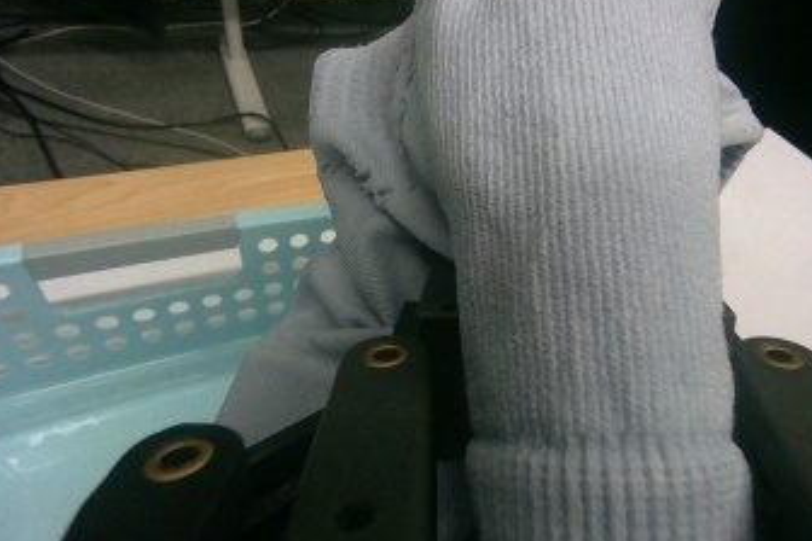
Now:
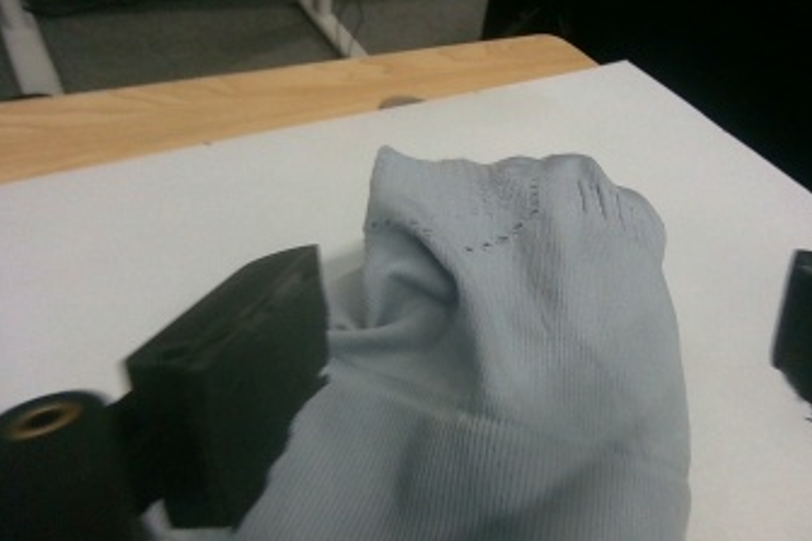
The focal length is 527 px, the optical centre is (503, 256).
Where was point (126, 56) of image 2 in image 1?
[310, 83]
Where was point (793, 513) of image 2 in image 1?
out of view
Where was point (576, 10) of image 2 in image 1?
hidden
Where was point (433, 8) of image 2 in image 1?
hidden
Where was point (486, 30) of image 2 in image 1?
hidden
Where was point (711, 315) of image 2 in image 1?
out of view
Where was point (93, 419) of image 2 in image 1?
on the gripper
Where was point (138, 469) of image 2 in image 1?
on the gripper
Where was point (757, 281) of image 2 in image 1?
out of view
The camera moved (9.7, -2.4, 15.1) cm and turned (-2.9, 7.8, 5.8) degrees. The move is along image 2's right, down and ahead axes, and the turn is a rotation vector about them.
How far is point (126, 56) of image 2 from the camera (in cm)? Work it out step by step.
In image 1: (310, 83)
Lens distortion: small
Corrected for the turn = (310, 83) rotated by (2.9, -7.8, -5.8) degrees = (200, 67)
Parallax in x = 200 − 126 = 74 px
Pixels from centre = 200 − 503 = -303 px
Depth = (focal length × move right − pixels from centre × move ahead) ÷ parallax = (527 × 9.7 − (-303) × 15.1) ÷ 74 = (5111.9 − (-4575.3)) ÷ 74 = 9687.2 ÷ 74 = 130.9 cm
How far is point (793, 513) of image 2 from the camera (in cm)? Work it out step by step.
In image 1: out of view, so can't triangulate
Depth by eye ≈ 24.0 cm
